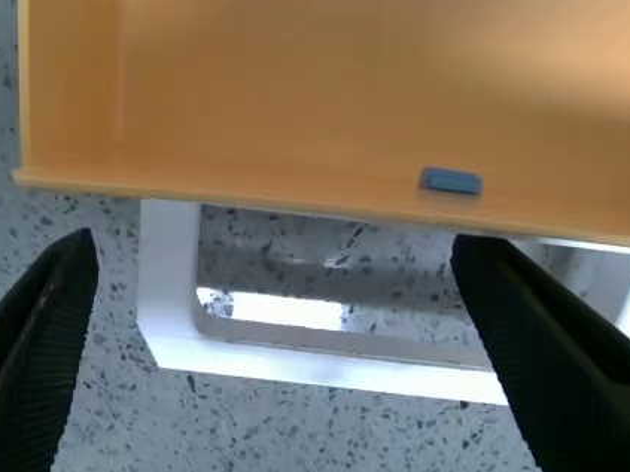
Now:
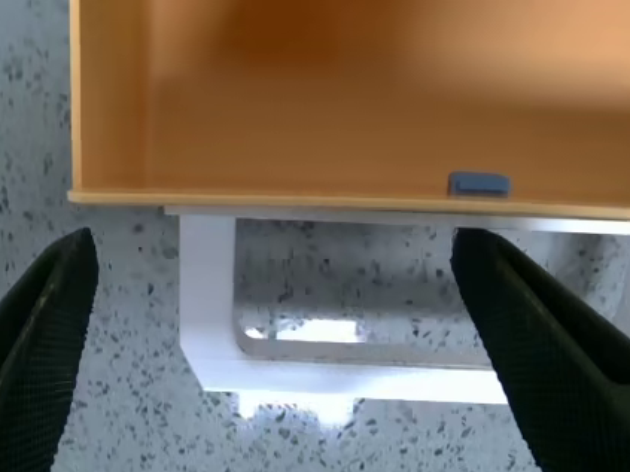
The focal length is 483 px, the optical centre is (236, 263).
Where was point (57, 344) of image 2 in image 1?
on the gripper
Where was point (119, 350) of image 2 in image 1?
hidden
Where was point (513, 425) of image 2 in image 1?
hidden
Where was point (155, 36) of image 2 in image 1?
out of view
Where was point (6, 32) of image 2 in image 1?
out of view
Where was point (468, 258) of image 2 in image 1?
on the gripper
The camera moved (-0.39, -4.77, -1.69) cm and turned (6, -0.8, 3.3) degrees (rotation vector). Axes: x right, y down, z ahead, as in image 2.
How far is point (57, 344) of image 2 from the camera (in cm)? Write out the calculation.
In image 1: it moves with the camera, so can't triangulate
Estimated depth: about 9.2 cm
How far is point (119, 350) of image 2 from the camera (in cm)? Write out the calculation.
In image 1: hidden, so can't triangulate
Estimated depth: about 18.0 cm
